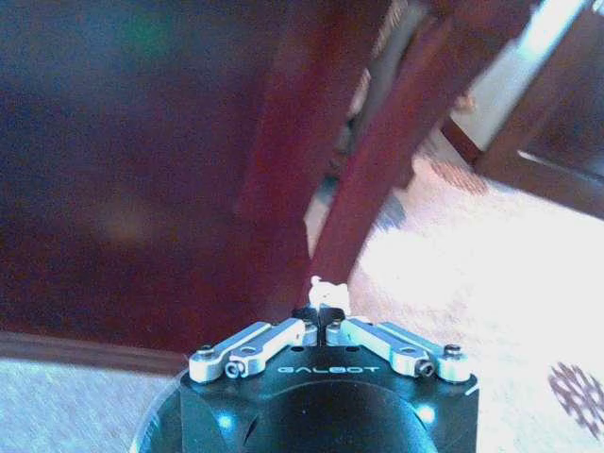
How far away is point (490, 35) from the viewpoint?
330 millimetres

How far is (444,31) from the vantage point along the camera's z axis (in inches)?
13.50
